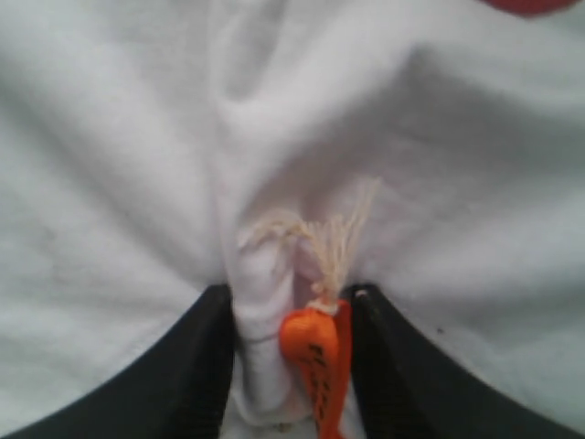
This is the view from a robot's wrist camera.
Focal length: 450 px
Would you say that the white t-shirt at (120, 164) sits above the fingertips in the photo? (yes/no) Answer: yes
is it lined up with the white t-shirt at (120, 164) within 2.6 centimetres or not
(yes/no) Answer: no
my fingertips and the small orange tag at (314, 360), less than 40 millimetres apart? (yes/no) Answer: yes
